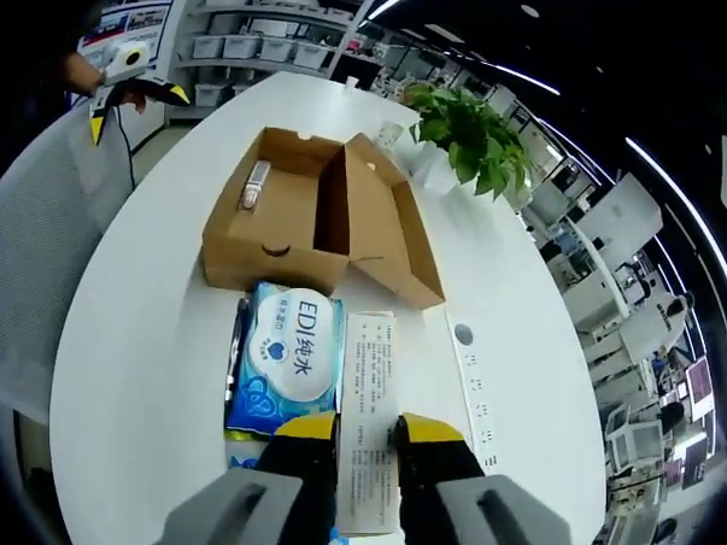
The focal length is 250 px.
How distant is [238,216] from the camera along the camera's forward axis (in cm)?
34.2

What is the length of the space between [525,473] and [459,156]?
646mm

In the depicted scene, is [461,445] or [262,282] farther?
[262,282]

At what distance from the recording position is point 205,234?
0.206 meters

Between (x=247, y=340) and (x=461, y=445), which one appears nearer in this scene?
(x=461, y=445)

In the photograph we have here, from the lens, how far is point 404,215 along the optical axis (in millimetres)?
467

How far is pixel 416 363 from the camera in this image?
0.319 meters

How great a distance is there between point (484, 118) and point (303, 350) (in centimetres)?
59.8

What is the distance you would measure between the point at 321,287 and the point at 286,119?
611mm

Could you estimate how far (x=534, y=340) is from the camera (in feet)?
1.549

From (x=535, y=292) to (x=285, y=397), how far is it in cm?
70.7

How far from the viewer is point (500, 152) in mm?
456

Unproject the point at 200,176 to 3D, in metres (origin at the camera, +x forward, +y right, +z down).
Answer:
(0.369, -0.294, -0.180)

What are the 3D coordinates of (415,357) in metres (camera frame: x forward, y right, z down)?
(0.325, 0.070, 0.114)

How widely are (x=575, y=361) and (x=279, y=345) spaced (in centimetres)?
79.3

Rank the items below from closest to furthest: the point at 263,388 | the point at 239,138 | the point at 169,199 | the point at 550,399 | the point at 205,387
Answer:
the point at 263,388, the point at 205,387, the point at 169,199, the point at 550,399, the point at 239,138

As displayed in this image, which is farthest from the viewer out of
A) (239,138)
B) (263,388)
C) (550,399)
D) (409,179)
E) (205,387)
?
(409,179)

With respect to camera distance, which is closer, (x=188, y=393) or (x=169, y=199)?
(x=188, y=393)

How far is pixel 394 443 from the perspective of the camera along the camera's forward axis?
95 mm

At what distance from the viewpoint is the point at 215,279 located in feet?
0.845

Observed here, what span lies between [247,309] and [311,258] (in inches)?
3.81

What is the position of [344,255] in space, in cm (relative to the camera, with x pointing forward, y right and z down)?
(27.6, -2.1, -1.9)

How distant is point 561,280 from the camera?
10.025 ft
